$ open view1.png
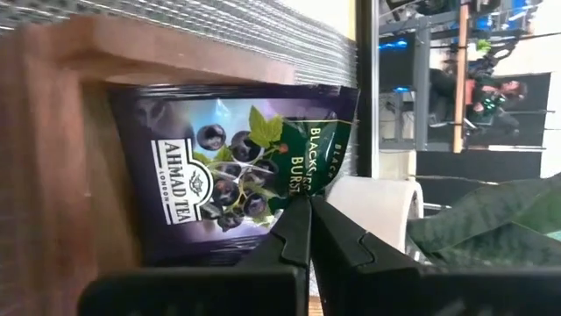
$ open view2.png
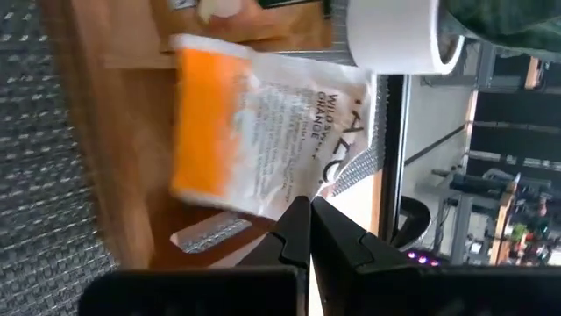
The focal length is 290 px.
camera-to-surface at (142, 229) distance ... 10.2 centimetres.
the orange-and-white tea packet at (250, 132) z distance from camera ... 11.5 centimetres.
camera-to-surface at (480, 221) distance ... 266.8 centimetres.
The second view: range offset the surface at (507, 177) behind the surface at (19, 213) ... 291.8 centimetres.
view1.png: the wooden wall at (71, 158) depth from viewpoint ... 5.9 centimetres.
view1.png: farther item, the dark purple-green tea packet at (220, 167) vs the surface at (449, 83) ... The surface at (449, 83).
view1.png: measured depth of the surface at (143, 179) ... 9.6 centimetres.
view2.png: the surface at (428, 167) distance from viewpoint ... 301.7 centimetres.
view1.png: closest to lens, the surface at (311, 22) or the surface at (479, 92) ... The surface at (311, 22).
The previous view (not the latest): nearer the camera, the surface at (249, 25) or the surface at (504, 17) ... The surface at (249, 25).
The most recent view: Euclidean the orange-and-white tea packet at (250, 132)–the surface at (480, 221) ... 321.7 centimetres.
